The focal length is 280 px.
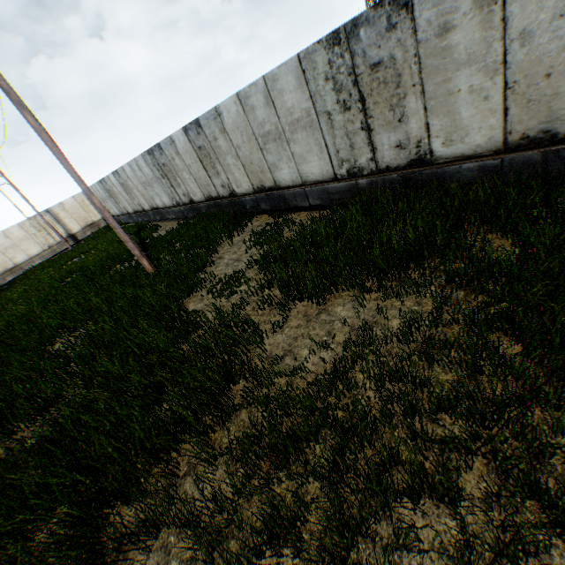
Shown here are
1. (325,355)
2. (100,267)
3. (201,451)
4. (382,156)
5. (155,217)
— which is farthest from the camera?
(155,217)

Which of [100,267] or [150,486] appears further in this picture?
[100,267]

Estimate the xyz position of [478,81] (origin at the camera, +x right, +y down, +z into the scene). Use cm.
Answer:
(325, -334, 470)

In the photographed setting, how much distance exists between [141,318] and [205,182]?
7472 mm

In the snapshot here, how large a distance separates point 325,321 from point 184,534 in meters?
3.21

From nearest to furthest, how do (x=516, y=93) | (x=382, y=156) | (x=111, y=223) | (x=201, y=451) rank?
(x=201, y=451) → (x=516, y=93) → (x=382, y=156) → (x=111, y=223)

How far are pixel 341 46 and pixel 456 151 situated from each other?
310cm

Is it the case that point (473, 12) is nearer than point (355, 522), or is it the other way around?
point (355, 522)

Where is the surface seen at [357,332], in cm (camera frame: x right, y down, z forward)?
(105, 70, 397)

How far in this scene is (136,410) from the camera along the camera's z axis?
4387 mm

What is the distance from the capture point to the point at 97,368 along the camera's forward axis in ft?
18.9

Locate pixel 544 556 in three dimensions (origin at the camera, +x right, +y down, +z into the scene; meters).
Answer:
(1.84, 1.92, 1.98)

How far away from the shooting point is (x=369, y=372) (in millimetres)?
3551

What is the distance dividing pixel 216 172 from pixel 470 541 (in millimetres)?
11647

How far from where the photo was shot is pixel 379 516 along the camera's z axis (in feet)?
7.99

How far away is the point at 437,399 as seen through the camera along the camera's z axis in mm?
3078

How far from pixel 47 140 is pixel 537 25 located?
34.3 feet

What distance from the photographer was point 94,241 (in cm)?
2173

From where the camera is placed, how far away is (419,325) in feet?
12.6

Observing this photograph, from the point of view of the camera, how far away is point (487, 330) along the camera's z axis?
343cm

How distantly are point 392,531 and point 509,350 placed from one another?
2.26 m

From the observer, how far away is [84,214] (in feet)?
90.9
